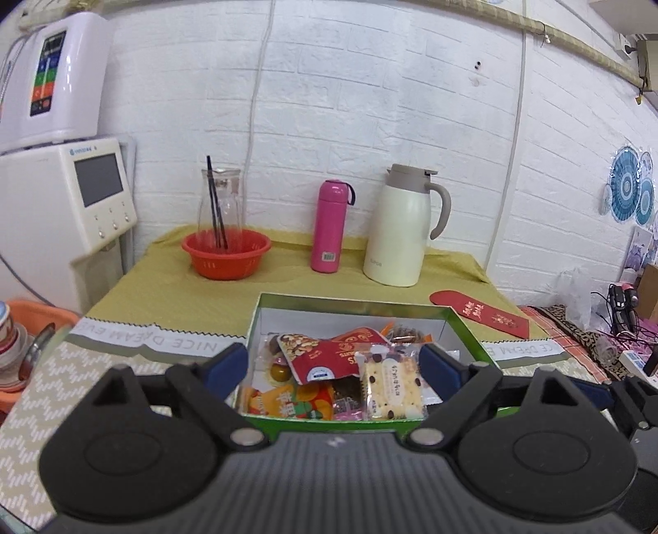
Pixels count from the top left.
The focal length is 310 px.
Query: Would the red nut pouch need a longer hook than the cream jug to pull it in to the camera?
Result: No
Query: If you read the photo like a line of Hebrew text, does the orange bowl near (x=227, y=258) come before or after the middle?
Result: After
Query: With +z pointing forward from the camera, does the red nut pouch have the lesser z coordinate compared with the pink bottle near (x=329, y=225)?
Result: Yes
